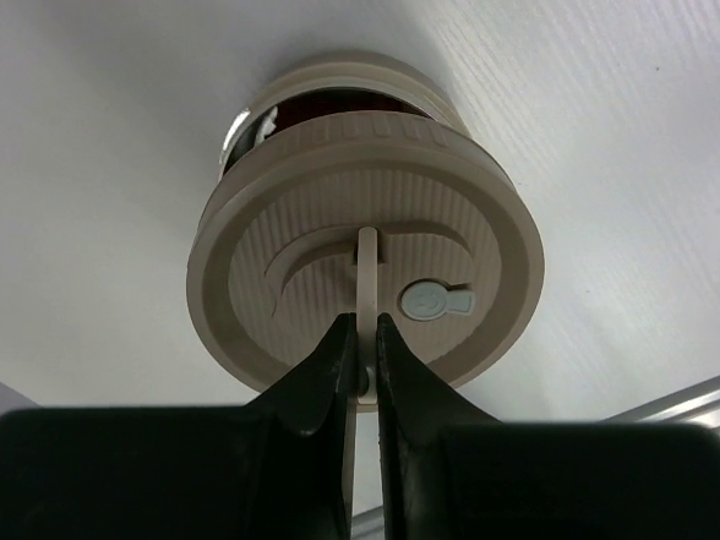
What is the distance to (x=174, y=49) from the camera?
21.5 cm

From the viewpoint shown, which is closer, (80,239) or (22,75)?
(22,75)

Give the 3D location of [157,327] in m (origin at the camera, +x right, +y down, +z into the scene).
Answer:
(-0.134, 0.038, 0.316)

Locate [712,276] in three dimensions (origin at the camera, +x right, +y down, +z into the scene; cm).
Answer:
(20.5, 0.4, 27.5)

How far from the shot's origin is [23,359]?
33.8 centimetres

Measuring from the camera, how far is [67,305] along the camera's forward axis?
307 mm

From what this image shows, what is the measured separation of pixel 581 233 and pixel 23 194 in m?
0.308

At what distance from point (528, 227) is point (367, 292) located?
5.6 cm

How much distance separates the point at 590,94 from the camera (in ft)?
0.721

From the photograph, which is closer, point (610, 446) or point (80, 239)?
point (610, 446)

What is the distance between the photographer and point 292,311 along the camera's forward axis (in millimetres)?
155

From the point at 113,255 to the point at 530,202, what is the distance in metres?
0.241

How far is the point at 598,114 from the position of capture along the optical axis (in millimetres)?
225

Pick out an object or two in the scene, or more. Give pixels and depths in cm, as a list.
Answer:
- tin [345,67]: 17.9 cm
- beige lid [478,245]: 15.4 cm

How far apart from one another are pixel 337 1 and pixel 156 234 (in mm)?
160

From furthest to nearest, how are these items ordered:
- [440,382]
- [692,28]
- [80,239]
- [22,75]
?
[80,239] → [22,75] → [692,28] → [440,382]

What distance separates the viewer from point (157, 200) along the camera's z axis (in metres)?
0.261

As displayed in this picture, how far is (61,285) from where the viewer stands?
0.978 feet
